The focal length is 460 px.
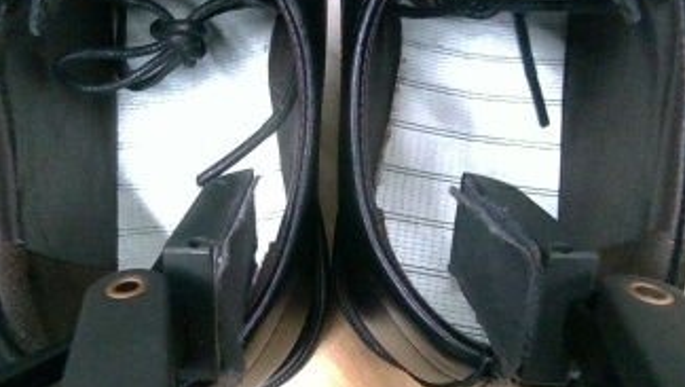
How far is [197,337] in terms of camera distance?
71 mm

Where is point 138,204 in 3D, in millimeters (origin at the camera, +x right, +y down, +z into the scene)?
(-76, 4, 166)

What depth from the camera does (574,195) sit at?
0.167 m

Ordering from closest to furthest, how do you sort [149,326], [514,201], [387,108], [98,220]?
[149,326], [514,201], [98,220], [387,108]

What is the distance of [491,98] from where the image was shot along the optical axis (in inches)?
7.45

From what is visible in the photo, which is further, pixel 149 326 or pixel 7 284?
pixel 7 284

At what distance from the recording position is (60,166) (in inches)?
5.19

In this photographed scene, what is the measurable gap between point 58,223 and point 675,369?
0.140m

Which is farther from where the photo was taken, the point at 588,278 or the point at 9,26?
the point at 9,26

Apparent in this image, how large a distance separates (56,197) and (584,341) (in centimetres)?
13.4

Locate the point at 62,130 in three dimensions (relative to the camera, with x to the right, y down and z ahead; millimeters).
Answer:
(-86, -19, 134)

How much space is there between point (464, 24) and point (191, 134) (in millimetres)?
118

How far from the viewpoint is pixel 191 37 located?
0.129 m

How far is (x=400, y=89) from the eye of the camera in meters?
0.185

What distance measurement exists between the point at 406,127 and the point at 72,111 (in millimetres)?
119

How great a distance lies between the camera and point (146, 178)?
0.553ft

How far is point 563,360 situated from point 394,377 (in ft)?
0.351

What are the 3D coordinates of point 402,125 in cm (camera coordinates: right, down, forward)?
(2.3, -2.6, 18.2)

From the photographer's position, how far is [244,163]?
17.2 centimetres

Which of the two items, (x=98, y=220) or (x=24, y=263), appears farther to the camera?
(x=98, y=220)

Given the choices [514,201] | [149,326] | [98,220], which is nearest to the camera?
[149,326]

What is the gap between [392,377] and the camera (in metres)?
0.173

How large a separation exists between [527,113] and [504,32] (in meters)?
0.035
